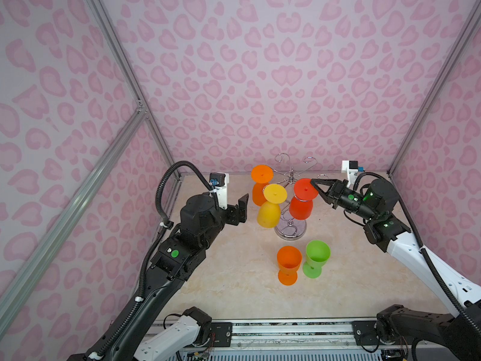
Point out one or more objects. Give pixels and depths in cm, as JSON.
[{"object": "green plastic wine glass", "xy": [318, 251], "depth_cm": 82.4}]
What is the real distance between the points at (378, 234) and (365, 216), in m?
0.065
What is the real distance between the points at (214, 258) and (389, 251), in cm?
65.7
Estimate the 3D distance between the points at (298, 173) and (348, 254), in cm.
42.1
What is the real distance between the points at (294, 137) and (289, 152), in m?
0.098
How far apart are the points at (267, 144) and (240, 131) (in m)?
0.145
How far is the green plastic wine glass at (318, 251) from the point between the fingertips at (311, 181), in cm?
29.1
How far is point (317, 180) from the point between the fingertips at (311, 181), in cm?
1.7
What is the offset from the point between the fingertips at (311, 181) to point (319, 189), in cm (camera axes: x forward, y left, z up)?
-2.4, -1.9, -2.5
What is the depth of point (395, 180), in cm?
125.4
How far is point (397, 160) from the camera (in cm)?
118.2
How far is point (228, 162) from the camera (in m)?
1.207
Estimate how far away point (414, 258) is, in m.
0.494
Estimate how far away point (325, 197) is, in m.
0.641
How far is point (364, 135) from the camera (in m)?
1.092
